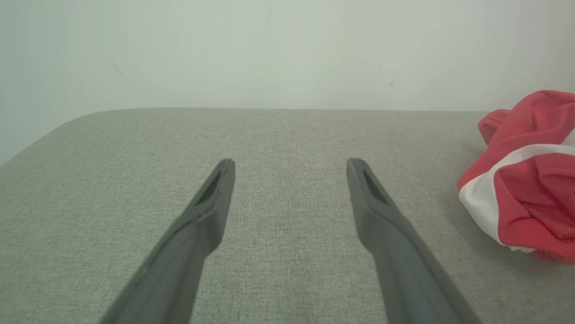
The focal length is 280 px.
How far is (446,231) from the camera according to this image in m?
0.232

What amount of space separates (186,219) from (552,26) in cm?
83.2

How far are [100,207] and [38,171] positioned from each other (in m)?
0.129

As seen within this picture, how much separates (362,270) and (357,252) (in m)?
0.015

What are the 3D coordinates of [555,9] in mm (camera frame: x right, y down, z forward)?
(564, -321, 547)

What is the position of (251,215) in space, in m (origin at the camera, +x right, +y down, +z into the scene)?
(-0.031, 0.046, 0.241)

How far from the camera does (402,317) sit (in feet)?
0.208

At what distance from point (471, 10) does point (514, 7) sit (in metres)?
0.093

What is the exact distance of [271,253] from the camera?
0.697 feet

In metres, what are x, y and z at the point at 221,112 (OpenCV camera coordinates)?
(-0.104, -0.078, 0.435)

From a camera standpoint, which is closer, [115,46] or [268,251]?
[268,251]

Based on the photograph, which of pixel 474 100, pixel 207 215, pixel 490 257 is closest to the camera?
pixel 207 215

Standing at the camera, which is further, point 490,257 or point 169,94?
point 169,94

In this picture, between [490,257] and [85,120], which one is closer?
[490,257]

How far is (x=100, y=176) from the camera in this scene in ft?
0.949

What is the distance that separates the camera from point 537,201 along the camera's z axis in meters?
0.193

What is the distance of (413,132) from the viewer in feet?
1.233

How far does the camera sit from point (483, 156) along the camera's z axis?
0.774 feet

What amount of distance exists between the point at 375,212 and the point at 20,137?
87.5 centimetres

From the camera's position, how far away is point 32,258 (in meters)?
0.206

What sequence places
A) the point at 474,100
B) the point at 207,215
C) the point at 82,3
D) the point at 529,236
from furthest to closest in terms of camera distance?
the point at 474,100 → the point at 82,3 → the point at 529,236 → the point at 207,215

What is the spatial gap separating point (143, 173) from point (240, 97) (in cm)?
36.4

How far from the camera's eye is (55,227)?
0.231m
